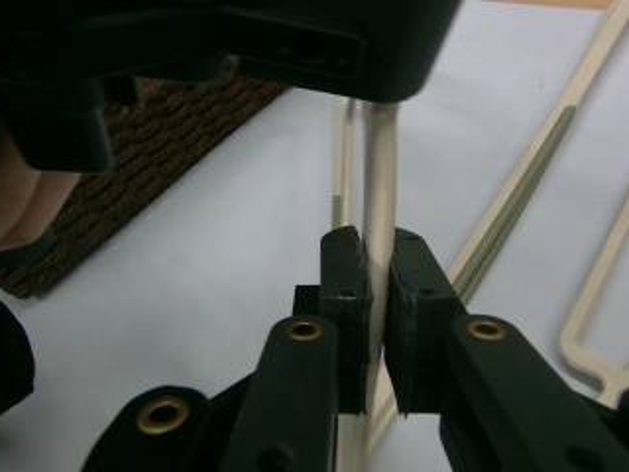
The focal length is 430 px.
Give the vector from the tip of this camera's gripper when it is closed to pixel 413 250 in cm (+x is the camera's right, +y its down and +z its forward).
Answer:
(0.8, -0.3, -1.9)

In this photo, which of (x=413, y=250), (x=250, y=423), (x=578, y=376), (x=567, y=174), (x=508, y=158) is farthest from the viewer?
(x=508, y=158)

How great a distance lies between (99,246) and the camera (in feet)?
1.063

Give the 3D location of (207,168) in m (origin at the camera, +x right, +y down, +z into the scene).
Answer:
(-0.085, -0.054, 0.344)

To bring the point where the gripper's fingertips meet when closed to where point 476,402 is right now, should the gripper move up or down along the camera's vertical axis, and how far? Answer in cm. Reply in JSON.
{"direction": "down", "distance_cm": 1.7}

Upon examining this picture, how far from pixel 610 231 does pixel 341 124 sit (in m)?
0.193

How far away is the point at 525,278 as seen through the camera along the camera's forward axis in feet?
0.673

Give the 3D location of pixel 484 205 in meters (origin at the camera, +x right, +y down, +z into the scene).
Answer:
(0.097, -0.017, 0.239)

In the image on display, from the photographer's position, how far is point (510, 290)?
0.204m

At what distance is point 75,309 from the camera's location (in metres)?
0.291

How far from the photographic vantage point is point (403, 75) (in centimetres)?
8.0

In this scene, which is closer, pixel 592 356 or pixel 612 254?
pixel 592 356

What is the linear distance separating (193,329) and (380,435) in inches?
4.87

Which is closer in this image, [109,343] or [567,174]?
[567,174]

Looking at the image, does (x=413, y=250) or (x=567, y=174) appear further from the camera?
(x=567, y=174)

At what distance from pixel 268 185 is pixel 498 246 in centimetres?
16.2

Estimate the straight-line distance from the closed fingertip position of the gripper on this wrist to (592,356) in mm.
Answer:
127

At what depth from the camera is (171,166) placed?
32.9 cm

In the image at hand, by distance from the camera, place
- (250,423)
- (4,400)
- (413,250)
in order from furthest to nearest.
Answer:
(4,400) > (413,250) > (250,423)

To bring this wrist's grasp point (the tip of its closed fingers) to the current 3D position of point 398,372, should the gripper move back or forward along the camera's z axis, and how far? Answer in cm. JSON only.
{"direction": "back", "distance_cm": 2.9}

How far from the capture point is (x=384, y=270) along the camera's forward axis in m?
0.087

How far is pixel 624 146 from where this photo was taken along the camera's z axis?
9.18 inches

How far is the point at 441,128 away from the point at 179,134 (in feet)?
0.625

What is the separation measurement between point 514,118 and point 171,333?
0.829 ft

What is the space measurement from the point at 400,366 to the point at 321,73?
5.8cm

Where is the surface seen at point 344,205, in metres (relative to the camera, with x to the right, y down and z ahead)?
(0.019, -0.019, 0.270)

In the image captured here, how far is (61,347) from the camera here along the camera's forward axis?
0.273 meters
